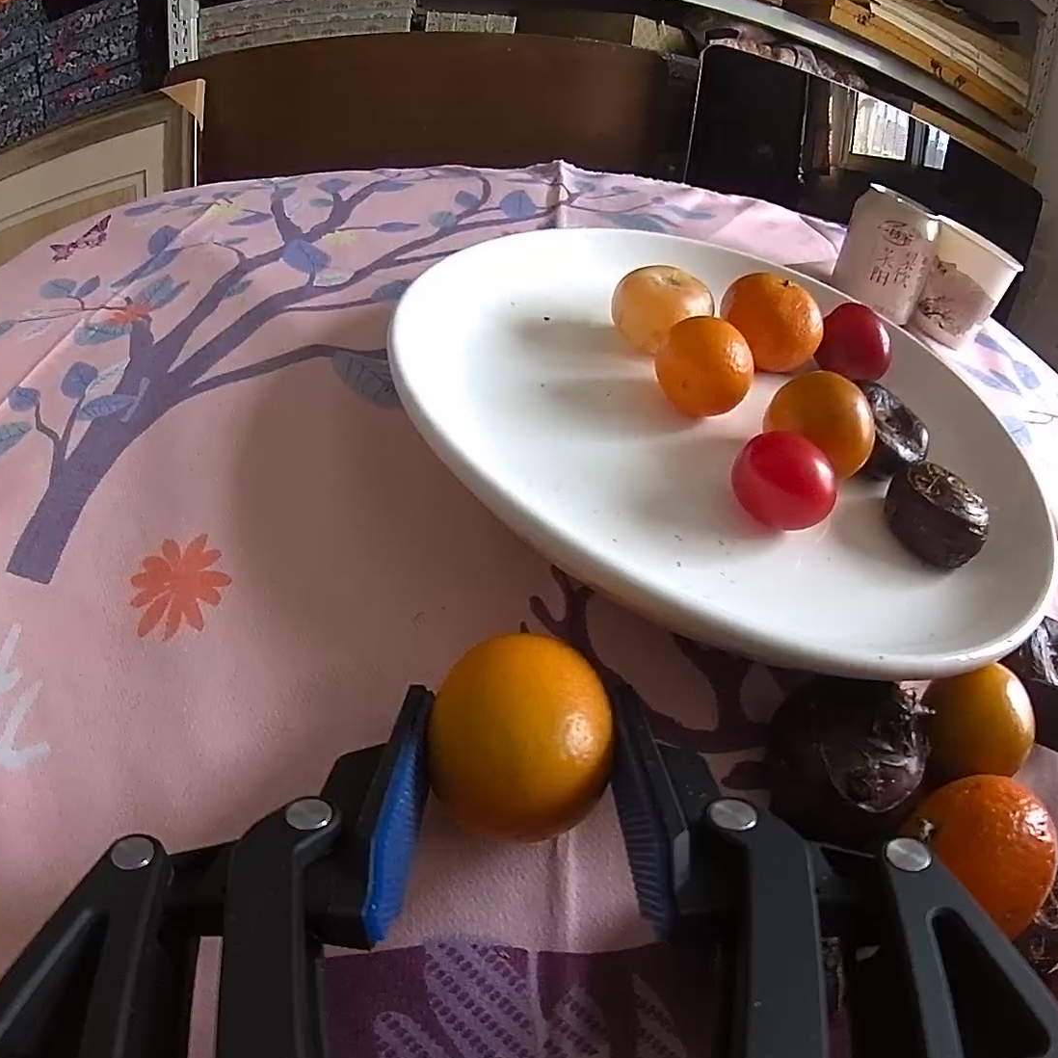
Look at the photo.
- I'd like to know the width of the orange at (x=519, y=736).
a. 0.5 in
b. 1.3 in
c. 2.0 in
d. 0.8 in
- b
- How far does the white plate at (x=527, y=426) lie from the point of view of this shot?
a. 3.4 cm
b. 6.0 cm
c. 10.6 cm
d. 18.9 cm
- d
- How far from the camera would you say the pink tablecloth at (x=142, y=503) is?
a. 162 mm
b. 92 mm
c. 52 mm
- a
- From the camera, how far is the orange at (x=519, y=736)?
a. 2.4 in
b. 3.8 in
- b
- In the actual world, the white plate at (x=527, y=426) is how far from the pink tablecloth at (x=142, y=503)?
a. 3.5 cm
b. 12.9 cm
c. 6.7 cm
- b
